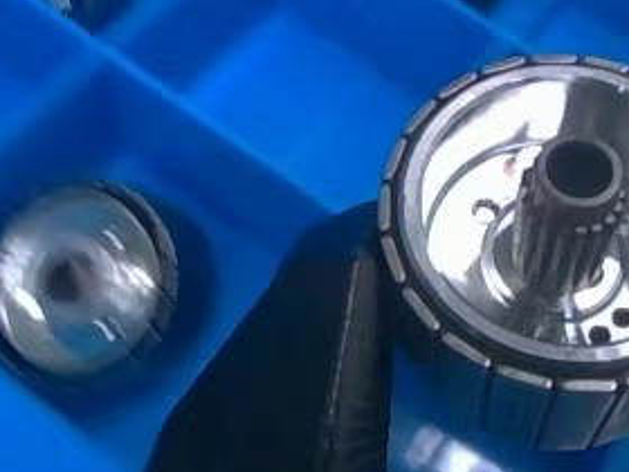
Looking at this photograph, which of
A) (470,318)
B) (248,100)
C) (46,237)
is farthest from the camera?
(248,100)

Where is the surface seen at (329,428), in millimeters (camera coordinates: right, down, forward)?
(1, 14, 69)

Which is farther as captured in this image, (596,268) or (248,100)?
(248,100)

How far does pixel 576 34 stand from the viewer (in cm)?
20.5

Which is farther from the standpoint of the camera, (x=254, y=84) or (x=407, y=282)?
(x=254, y=84)

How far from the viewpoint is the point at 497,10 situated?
19.7 centimetres

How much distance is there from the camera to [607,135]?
0.095 metres

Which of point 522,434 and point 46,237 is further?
point 46,237

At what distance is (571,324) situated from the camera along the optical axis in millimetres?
86

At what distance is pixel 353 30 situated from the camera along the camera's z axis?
191 millimetres

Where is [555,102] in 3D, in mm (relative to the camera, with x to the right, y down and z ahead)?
(27, -15, 96)

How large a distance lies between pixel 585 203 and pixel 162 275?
0.293 feet

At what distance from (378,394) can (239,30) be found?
12.4cm

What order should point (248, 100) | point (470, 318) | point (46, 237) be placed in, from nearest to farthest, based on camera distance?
point (470, 318) → point (46, 237) → point (248, 100)

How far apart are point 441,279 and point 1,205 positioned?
0.100 metres

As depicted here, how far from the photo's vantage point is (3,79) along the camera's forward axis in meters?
0.188

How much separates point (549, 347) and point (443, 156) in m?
0.024

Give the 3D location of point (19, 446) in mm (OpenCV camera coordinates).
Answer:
(-34, 25, 113)

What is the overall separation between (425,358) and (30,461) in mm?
52

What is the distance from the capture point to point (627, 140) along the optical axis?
0.094 meters

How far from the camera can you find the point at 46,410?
0.379 ft

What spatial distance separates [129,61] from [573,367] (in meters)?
0.106

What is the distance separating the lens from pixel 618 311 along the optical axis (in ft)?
0.282
